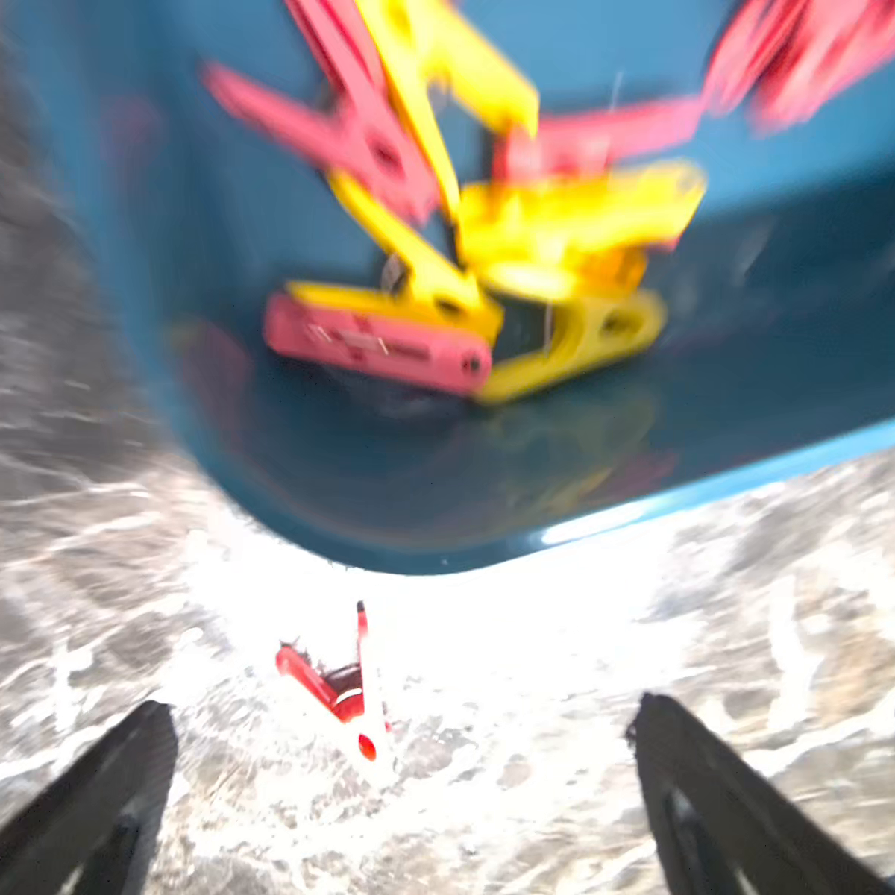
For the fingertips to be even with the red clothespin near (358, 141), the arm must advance 7.3 centimetres.
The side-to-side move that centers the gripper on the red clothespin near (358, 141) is 0.9 centimetres left.
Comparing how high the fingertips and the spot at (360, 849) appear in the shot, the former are higher.
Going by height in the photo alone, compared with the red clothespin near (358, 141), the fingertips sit lower.
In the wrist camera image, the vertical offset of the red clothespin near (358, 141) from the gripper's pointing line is 9.2 centimetres up.
